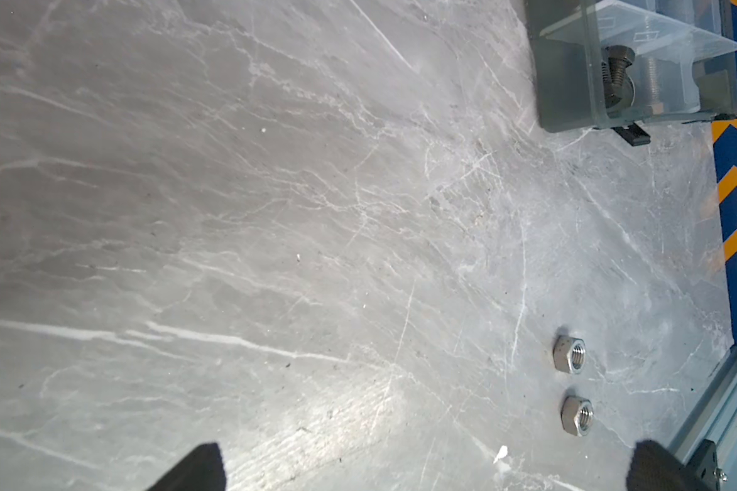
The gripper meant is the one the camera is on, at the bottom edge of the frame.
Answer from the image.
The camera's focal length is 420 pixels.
To center the gripper on the silver nut at (x=575, y=410), go left or right?
Answer:
Right.
What forward distance along the approach axis separates the fingertips from the silver nut at (x=575, y=410)?
Answer:
15.3cm.
